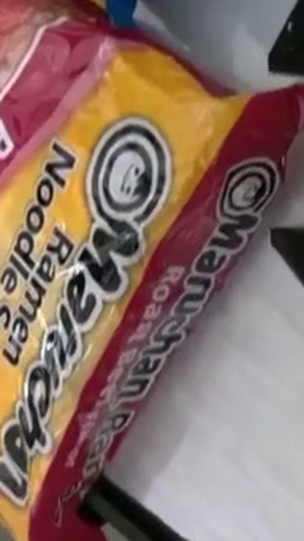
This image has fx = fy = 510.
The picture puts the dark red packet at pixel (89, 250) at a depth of 10.7 centimeters.
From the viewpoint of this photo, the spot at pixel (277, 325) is 11.5 centimeters away.
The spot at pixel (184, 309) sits 11.4 centimeters from the camera.
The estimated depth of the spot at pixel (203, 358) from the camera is 12.9 centimeters.
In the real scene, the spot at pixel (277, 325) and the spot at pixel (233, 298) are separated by 1.2 centimeters, point to point.
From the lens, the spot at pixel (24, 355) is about 12.3 centimeters away.
